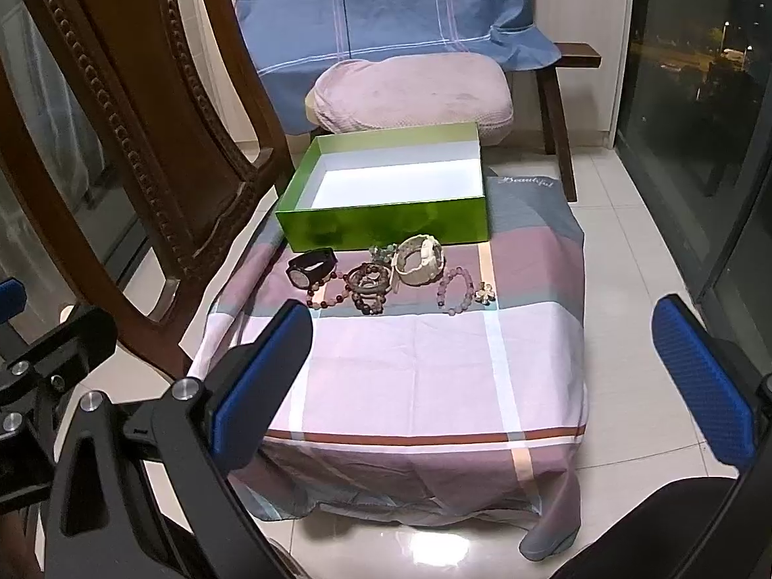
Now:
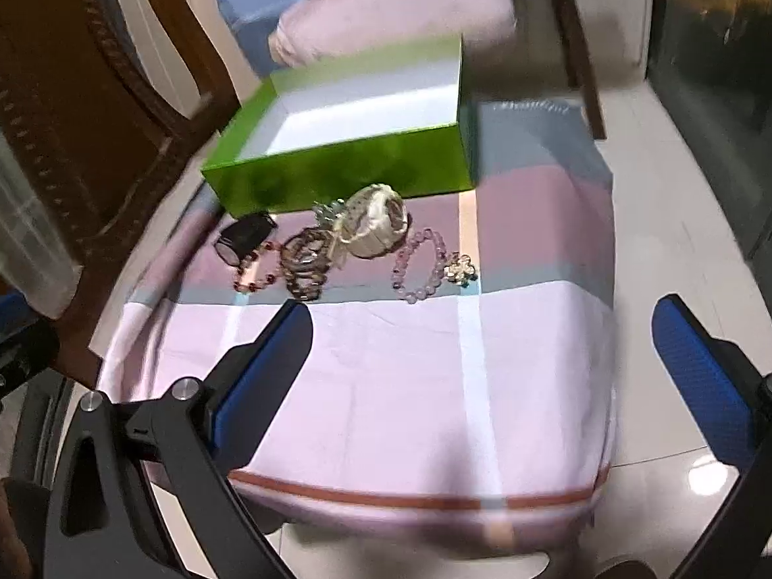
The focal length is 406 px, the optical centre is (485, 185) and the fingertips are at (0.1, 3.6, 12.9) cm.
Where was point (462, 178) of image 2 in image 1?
[481, 233]
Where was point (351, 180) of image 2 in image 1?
[398, 231]
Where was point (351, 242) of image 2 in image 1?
[407, 274]
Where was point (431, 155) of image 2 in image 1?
[458, 216]
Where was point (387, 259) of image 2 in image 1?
[431, 287]
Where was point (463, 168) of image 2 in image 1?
[483, 227]
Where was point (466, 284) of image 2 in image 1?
[488, 303]
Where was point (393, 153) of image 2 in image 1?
[432, 214]
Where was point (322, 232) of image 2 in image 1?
[377, 266]
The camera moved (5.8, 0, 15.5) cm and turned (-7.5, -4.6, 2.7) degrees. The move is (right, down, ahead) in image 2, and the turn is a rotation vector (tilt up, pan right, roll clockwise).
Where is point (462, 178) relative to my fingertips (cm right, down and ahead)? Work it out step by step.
Match in image 1: (481, 233)
Lens distortion: small
Corrected for the turn = (481, 233) rotated by (7.5, 4.6, -2.7) degrees = (515, 179)
Shift in x = 515 - 462 = 53 px
Pixels from centre = 515 - 485 = 30 px
Depth = (focal length × move right - pixels from centre × move ahead) / shift = (406 × 5.8 - 30 × 15.5) / 53 = (2354.8 - 465) / 53 = 1889.8 / 53 = 35.7 cm
Right of the camera = (x - centre x) × depth / focal length = (462 - 485) × 35.7 / 406 = -2.0 cm
Down from the camera = (y - centre y) × depth / focal length = (178 - 185) × 35.7 / 406 = -0.6 cm
From the fingertips = (right, down, depth) - fingertips = (-2.0, -0.6, 35.7) - (0.1, 3.6, 12.9) = (-2.1, -4.2, 22.8) cm
Between the fingers? no
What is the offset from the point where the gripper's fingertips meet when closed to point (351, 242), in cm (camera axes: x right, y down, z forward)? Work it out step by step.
Match in image 1: (407, 274)
Lens distortion: small
Corrected for the turn = (407, 274) rotated by (7.5, 4.6, -2.7) degrees = (444, 222)
Shift in x = 444 - 351 = 93 px
Pixels from centre = 444 - 485 = -41 px
Depth = (focal length × move right - pixels from centre × move ahead) / shift = (406 × 5.8 - (-41) × 15.5) / 93 = (2354.8 - (-635.5)) / 93 = 2990.3 / 93 = 32.2 cm
Right of the camera ≈ -11.1 cm
Down from the camera ≈ 4.7 cm
From the fingertips = (right, down, depth) - fingertips = (-11.1, 4.7, 32.2) - (0.1, 3.6, 12.9) = (-11.2, 1.1, 19.3) cm
Between the fingers? no
